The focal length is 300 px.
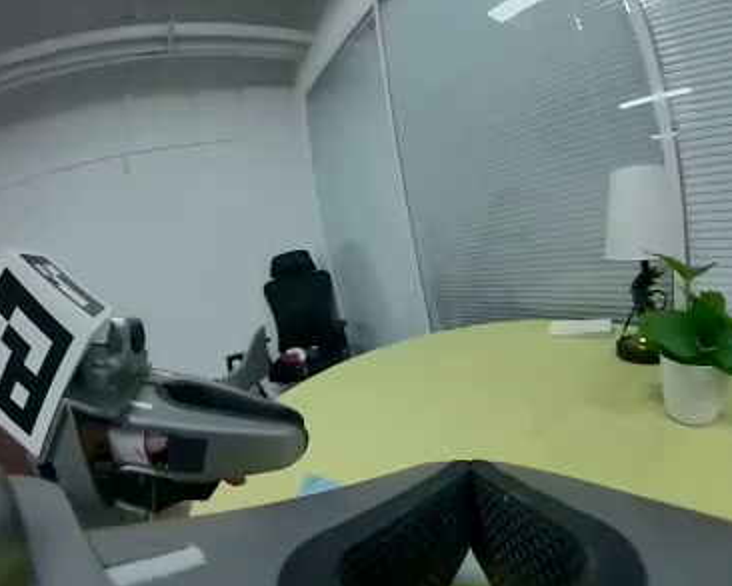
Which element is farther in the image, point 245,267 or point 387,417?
point 245,267

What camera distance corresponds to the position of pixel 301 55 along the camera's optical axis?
2152mm

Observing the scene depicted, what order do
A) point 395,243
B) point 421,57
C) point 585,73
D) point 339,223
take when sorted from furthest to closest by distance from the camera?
point 339,223
point 395,243
point 421,57
point 585,73

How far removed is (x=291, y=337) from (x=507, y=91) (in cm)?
208.2

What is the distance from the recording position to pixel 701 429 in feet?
0.663

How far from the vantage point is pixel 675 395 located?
0.236 meters

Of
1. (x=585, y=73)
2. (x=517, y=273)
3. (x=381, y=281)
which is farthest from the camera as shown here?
(x=381, y=281)

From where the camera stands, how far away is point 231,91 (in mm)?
2252

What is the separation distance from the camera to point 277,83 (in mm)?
2377

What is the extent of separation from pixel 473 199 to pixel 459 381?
736 millimetres

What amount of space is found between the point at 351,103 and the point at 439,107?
31.05 inches

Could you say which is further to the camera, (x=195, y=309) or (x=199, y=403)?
(x=195, y=309)

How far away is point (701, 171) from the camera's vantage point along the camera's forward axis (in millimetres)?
384

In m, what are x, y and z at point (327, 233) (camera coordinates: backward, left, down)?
(-2.356, 0.301, -0.448)

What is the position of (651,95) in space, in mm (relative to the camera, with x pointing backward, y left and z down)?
(-440, -638, -514)

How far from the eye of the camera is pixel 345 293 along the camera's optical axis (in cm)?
232.3

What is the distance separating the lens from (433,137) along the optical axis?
1.163 m

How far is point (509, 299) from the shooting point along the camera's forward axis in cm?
100.4

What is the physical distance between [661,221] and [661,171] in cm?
9.6

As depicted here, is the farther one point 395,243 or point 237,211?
point 237,211

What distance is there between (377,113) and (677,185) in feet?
4.585

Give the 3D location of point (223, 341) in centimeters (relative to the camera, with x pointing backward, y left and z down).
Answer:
(-230.6, 107.6, 34.1)

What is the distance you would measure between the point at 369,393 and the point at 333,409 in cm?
8.5
